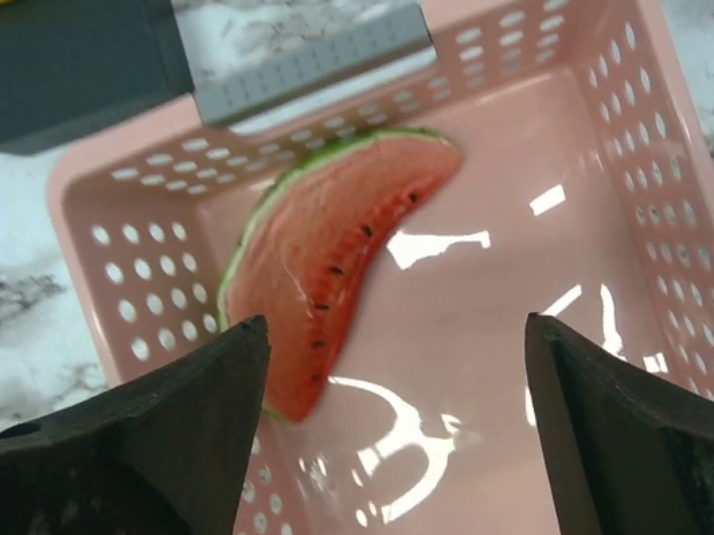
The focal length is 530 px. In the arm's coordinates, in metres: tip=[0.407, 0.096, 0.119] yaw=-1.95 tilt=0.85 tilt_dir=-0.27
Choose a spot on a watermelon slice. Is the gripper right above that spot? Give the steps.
Watermelon slice: pixel (315, 233)
Spot straight below the gripper: (437, 296)
Offset right in the picture ~ -0.047 m
Offset up in the picture ~ 0.030 m
Picture right, in the arm's axes = (cos(yaw), sin(yaw)) = (cos(-1.95), sin(-1.95)) = (-0.370, -0.929)
Picture up, in the arm's axes = (-sin(yaw), cos(yaw)) = (0.929, -0.370)
Move = offset right * picture right + offset up * picture up = -0.047 * (-0.370, -0.929) + 0.030 * (0.929, -0.370) = (0.045, 0.033) m
Goal = tip + move = (0.407, 0.096) + (0.045, 0.033) = (0.452, 0.129) m
Distance to move = sqrt(0.045**2 + 0.033**2) = 0.056 m
Lined up (within 0.02 m)? 0.056 >= 0.02, so no
